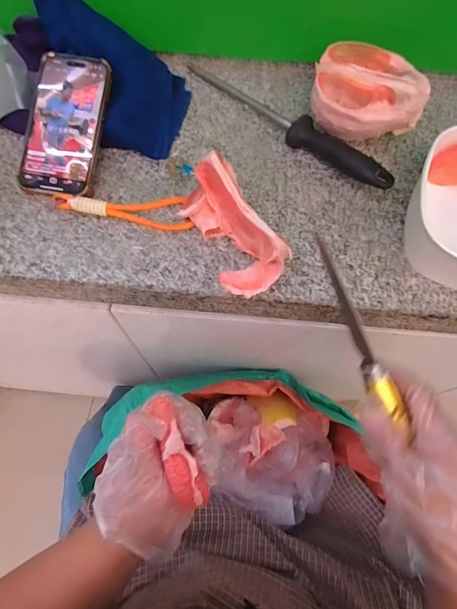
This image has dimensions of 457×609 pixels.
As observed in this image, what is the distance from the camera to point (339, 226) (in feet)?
1.188

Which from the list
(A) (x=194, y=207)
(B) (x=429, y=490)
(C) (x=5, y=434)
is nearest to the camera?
(B) (x=429, y=490)

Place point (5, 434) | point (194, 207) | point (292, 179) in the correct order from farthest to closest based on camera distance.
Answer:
point (5, 434) > point (292, 179) > point (194, 207)

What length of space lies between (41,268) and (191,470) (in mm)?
229

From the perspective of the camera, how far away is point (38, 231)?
0.352m

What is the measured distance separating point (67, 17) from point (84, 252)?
0.259m

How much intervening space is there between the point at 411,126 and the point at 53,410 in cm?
110.5

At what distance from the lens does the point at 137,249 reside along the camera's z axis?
0.348m

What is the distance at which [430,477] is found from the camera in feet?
0.798

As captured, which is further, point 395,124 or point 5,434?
point 5,434

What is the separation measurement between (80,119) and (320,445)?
553mm

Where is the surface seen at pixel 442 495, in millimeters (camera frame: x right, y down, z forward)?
(145, 129, 241)

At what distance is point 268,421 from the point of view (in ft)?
1.863

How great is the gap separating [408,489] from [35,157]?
1.437 feet

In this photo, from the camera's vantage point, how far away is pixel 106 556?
283 mm

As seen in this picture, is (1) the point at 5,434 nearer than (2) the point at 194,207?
No

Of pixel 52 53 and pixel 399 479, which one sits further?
pixel 52 53

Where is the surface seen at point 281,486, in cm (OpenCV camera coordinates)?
(8.4, 29.0, 56.9)

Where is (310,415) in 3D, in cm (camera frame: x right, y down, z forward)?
(14.1, 18.9, 60.6)

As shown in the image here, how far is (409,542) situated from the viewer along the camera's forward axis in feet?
0.836

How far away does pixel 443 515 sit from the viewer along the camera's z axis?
0.239 metres

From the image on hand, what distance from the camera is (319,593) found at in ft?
1.419

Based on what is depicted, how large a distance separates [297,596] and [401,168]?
1.638 feet
